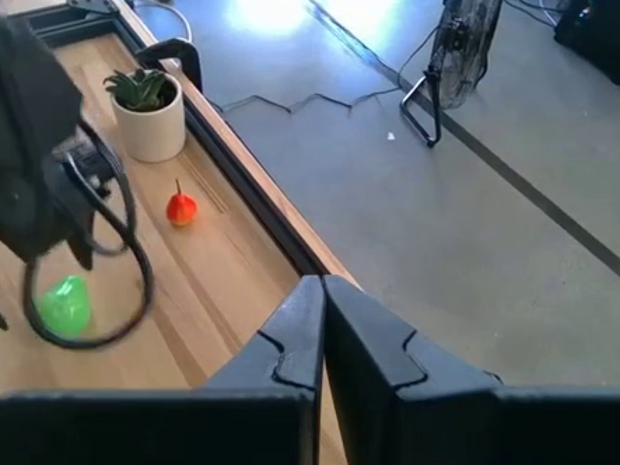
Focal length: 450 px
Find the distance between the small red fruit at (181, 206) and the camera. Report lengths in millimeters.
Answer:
461
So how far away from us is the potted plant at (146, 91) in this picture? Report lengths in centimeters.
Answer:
48.3
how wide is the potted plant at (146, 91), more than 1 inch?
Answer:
yes
